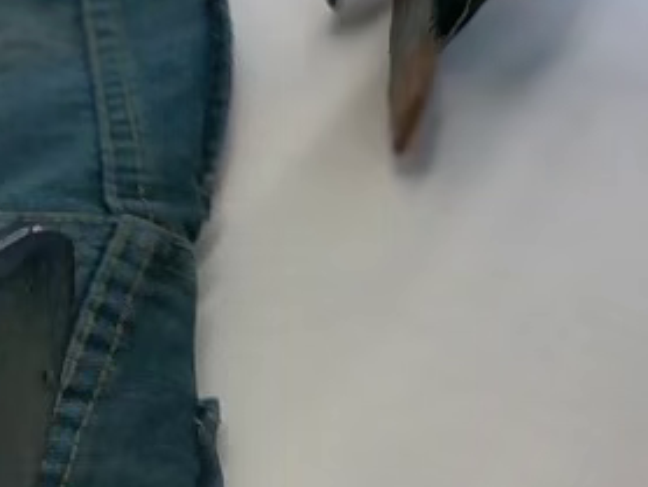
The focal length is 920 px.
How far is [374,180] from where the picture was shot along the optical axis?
0.30 m

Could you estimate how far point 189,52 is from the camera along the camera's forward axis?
31.4cm

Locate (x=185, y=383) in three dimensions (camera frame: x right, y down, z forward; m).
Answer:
(-0.034, 0.035, 0.225)

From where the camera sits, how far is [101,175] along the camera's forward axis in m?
0.27

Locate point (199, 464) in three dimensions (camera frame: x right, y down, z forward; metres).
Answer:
(-0.029, 0.052, 0.214)

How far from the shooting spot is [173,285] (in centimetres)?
24.4

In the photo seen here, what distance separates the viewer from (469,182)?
0.984 feet

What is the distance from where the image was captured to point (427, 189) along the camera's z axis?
0.970 feet

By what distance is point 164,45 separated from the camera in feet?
1.03

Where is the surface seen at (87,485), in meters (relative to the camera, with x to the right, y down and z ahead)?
(-0.053, 0.054, 0.202)

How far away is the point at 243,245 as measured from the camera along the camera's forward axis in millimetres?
273

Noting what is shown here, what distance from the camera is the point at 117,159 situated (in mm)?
277
